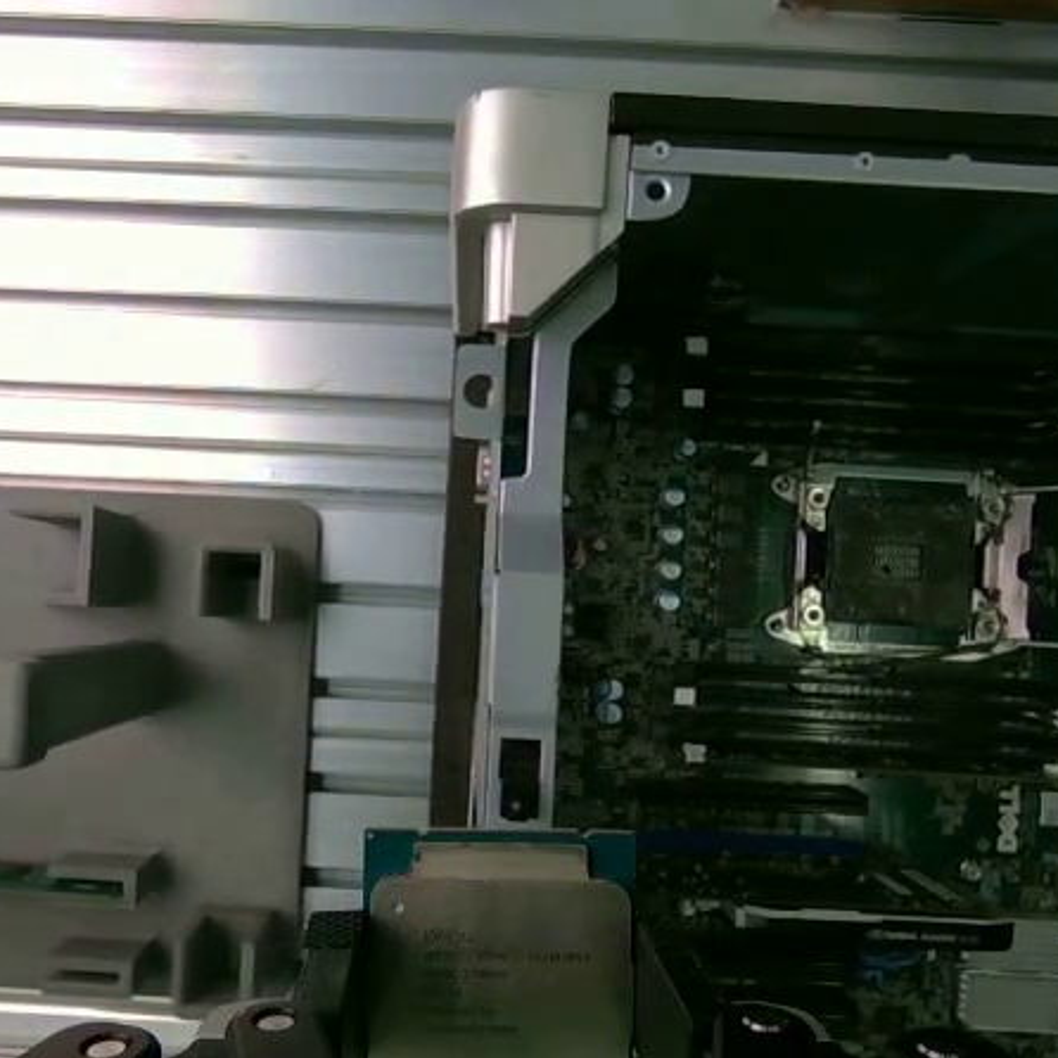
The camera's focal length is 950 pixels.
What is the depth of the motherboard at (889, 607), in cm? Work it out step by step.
True size ~ 27.6 cm
Opposite edges: (878, 1034), (897, 339)
Apparent size = sqrt((897 - 878)**2 + (1034 - 339)**2) = 695 px
Depth = focal length * true size / apparent size = 950 * 27.6 / 695 = 37.7 cm
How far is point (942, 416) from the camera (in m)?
0.37
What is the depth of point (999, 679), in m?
0.37
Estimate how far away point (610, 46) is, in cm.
40.2
